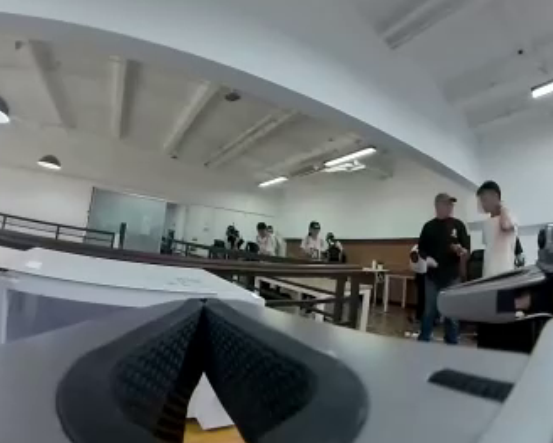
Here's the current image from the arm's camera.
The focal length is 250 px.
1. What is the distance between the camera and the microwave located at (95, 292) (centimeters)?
29.4cm.
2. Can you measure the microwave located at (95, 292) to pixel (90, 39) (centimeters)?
148.4cm.
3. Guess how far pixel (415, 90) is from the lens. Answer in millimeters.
2745mm.
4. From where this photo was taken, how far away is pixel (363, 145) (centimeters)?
458.8cm.
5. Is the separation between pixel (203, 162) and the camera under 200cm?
No.
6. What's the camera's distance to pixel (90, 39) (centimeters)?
92.1cm.
